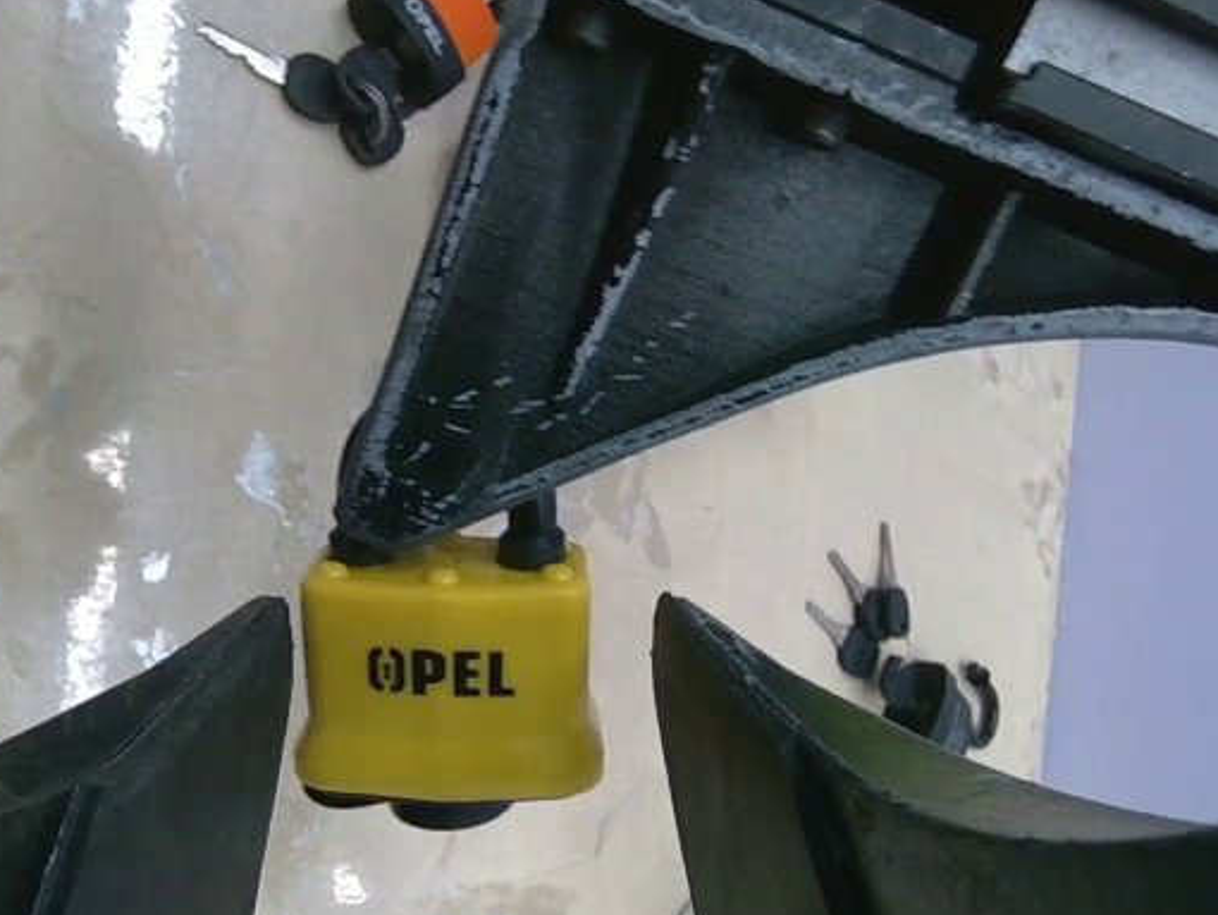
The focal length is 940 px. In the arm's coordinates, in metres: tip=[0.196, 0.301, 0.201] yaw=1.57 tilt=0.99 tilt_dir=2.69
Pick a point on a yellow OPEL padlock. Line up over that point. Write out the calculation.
Yellow OPEL padlock: at (450, 679)
Spot straight below the gripper: (470, 614)
Gap right in the image ≈ -0.008 m
Gap up in the image ≈ -0.008 m
Image right, in the arm's axes = (cos(yaw), sin(yaw)) = (cos(1.57), sin(1.57)) = (0.001, 1.000)
Image up, in the arm's axes = (-sin(yaw), cos(yaw)) = (-1.000, 0.001)
Move = gap right * image right + gap up * image up = -0.008 * (0.001, 1.000) + (-0.008) * (-1.000, 0.001) = (0.008, -0.008) m
Target = tip + move = (0.196, 0.301) + (0.008, -0.008) = (0.204, 0.293) m
Distance to move = sqrt(0.008^2 + (-0.008)^2) = 0.011 m
Lined up already (within 0.02 m)? 0.011 < 0.02, so yes
